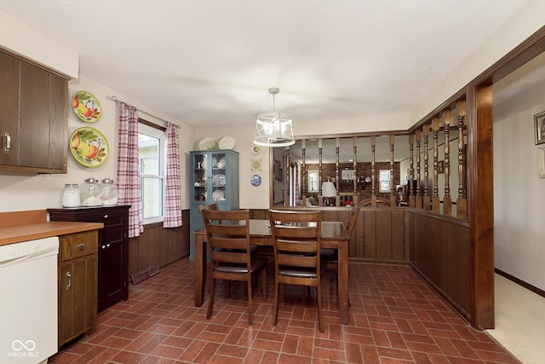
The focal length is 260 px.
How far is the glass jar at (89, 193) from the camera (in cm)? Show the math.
Edge pixels: (90, 177), (90, 206)
Physical size ≈ 30.1 cm
Size in the image = 206 − 177 = 29 px
Depth = focal length × physical size ÷ size in the image = 260 × 30.1 ÷ 29 = 269.9 cm
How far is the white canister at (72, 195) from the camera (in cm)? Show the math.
Edge pixels: (71, 183), (71, 207)
Physical size ≈ 22.2 cm
Size in the image = 207 − 183 = 24 px
Depth = focal length × physical size ÷ size in the image = 260 × 22.2 ÷ 24 = 240.5 cm
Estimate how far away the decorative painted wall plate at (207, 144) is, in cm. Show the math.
Edge pixels: (198, 143), (217, 143)
Physical size ≈ 35.9 cm
Size in the image = 217 − 198 = 19 px
Depth = focal length × physical size ÷ size in the image = 260 × 35.9 ÷ 19 = 491.3 cm
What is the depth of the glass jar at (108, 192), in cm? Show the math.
Edge pixels: (109, 178), (109, 205)
Physical size ≈ 29.6 cm
Size in the image = 205 − 178 = 27 px
Depth = focal length × physical size ÷ size in the image = 260 × 29.6 ÷ 27 = 285.0 cm
